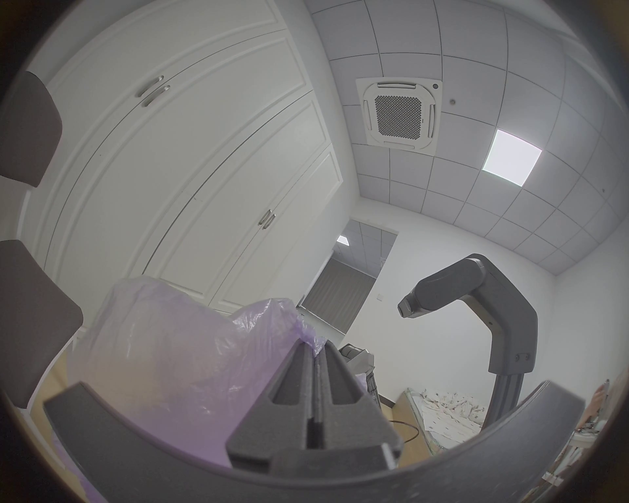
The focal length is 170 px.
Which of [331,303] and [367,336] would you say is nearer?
[367,336]

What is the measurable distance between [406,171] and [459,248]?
4.726 ft

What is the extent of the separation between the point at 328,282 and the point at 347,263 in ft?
3.860

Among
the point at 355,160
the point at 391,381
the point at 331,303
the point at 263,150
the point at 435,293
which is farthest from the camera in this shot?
the point at 331,303

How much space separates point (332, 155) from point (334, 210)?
1.470m

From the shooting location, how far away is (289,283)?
2.382 meters

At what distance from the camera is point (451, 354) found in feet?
5.419

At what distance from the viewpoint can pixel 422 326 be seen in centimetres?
196.7

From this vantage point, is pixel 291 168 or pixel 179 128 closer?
pixel 179 128

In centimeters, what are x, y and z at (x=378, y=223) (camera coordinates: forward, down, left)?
(288.4, -51.1, -113.1)

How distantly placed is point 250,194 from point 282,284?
5.275 feet

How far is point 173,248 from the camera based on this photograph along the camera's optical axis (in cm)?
58.2

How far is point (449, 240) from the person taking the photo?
2.252 meters

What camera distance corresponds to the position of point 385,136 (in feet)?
5.930

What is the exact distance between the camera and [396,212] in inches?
111.79

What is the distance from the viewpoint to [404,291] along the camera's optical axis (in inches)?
88.37

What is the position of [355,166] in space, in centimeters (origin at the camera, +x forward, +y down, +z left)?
(263.1, -143.6, -69.2)

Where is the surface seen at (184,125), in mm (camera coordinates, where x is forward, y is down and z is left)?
(427, -458, 467)

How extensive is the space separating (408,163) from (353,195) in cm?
116.5

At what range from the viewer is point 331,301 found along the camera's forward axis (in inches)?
224.87

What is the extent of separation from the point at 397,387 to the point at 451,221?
2.633 metres

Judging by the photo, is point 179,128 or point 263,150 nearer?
point 179,128

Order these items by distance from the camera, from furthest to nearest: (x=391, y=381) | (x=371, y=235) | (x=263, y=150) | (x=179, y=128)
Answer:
(x=371, y=235)
(x=391, y=381)
(x=263, y=150)
(x=179, y=128)
